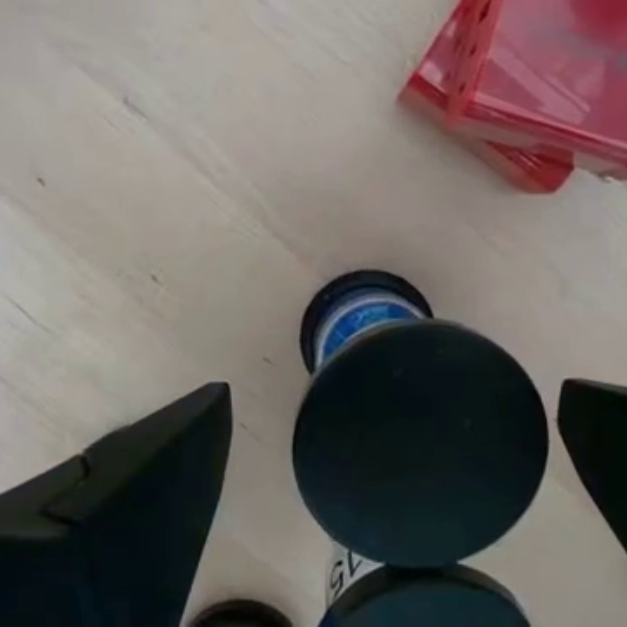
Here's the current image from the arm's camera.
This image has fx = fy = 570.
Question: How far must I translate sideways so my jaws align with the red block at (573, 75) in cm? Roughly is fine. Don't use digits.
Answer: four centimetres right

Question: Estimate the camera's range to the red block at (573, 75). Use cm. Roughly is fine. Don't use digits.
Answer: fourteen centimetres

